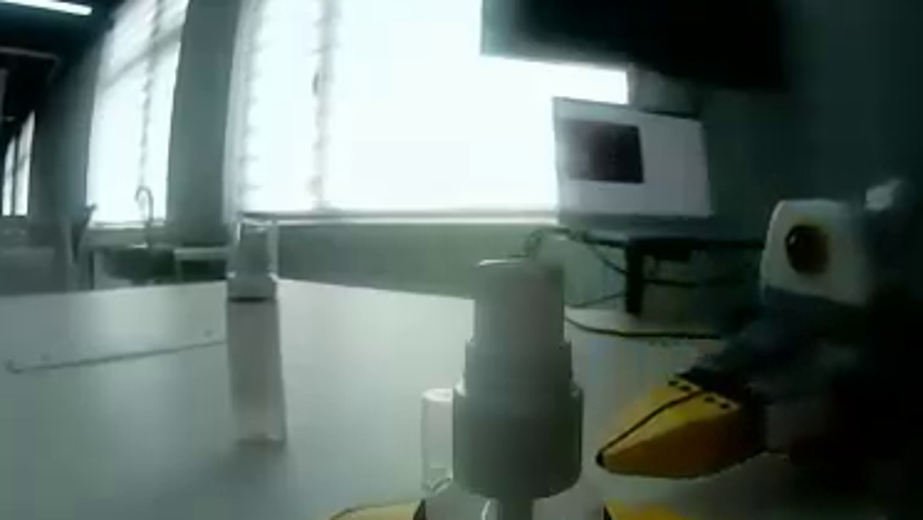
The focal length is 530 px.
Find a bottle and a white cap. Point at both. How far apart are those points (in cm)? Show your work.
Bottle: pixel (253, 286), depth ≈ 25.5 cm
White cap: pixel (515, 399), depth ≈ 8.3 cm
Offset across the image ≈ 12.5 cm
Depth offset = 25.5 - 8.3 = 17.2 cm
Straight-line distance = √(offset across the image² + depth offset²) = √(12.5² + 17.2²) = 21.3 cm
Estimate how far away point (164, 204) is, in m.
2.51
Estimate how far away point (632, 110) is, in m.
0.98
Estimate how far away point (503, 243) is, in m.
1.48
